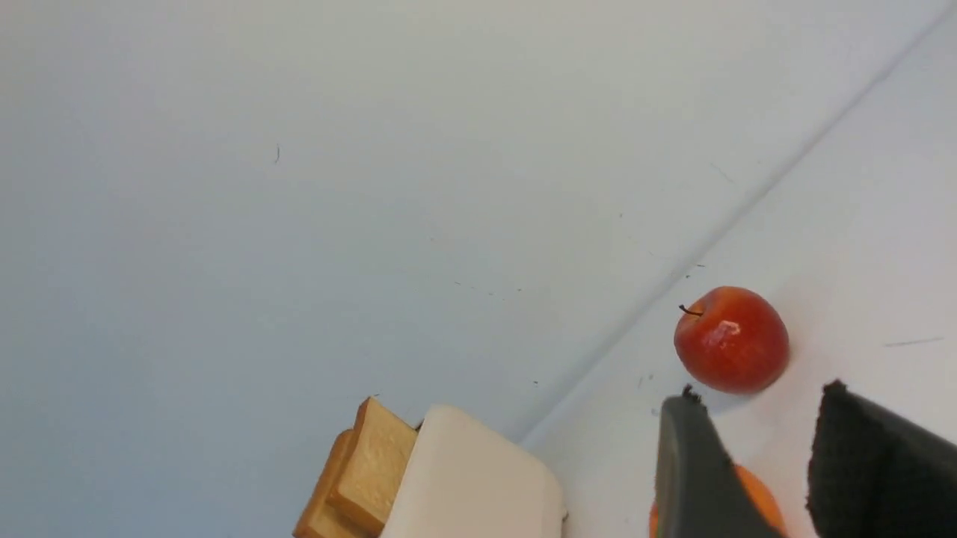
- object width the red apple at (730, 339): 0.079 metres
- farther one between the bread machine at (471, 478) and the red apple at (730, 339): The bread machine
